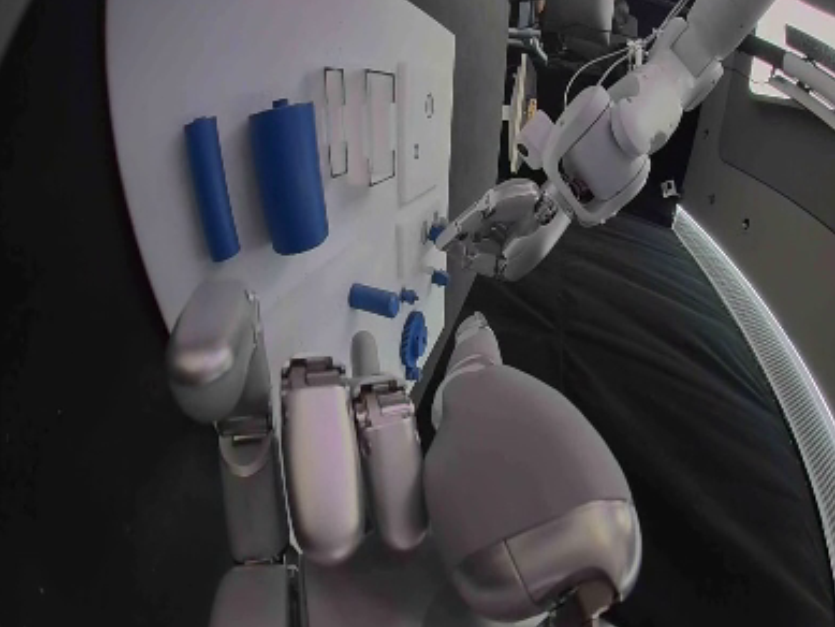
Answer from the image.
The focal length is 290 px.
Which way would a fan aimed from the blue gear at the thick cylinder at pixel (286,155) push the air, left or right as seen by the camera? left
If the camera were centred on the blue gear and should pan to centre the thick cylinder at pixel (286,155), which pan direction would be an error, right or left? right
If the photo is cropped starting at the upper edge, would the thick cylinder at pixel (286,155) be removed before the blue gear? yes
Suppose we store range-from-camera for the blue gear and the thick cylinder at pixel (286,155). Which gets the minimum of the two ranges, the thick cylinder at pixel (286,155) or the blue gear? the thick cylinder
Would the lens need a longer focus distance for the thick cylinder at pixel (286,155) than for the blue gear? no
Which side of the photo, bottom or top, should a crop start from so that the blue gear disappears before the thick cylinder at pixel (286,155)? bottom
